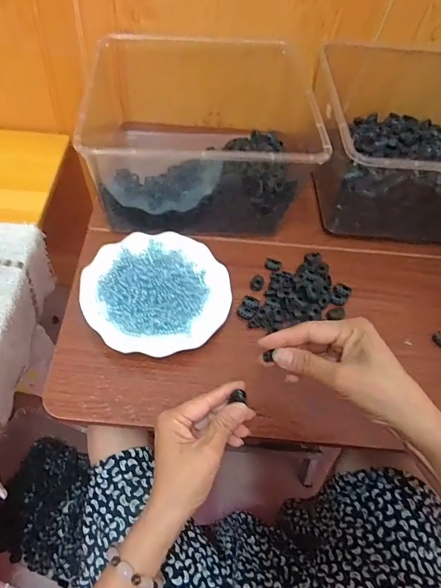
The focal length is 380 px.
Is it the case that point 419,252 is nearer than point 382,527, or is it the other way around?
point 382,527

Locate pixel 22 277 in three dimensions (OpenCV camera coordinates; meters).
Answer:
(-0.289, -0.021, 0.525)

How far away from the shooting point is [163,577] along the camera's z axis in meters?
0.40

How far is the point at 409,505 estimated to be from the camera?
0.50 m

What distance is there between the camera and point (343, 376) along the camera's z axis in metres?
0.32

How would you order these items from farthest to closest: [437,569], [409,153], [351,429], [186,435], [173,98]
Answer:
1. [173,98]
2. [409,153]
3. [437,569]
4. [351,429]
5. [186,435]

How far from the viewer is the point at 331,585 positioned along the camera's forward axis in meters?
0.46

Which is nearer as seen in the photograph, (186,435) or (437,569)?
(186,435)

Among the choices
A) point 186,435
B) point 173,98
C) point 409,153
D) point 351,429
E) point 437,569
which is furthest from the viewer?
point 173,98

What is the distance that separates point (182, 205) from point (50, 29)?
0.36 meters

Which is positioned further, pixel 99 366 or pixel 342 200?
pixel 342 200

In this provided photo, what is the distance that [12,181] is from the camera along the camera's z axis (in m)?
0.85

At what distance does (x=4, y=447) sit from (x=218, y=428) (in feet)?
2.10

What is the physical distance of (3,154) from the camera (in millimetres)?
820

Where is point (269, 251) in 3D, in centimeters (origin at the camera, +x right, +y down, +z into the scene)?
(6.4, -5.6, 57.5)

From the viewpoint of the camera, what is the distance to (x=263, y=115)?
718 mm

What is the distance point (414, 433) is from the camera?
0.32 metres

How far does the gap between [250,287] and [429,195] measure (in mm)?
245

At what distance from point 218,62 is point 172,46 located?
7.8cm

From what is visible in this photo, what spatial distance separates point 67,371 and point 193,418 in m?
0.17

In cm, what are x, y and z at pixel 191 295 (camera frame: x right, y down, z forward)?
(-4.0, 0.5, 48.5)

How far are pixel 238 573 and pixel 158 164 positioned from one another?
0.61 metres

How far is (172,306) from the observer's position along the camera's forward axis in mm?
464
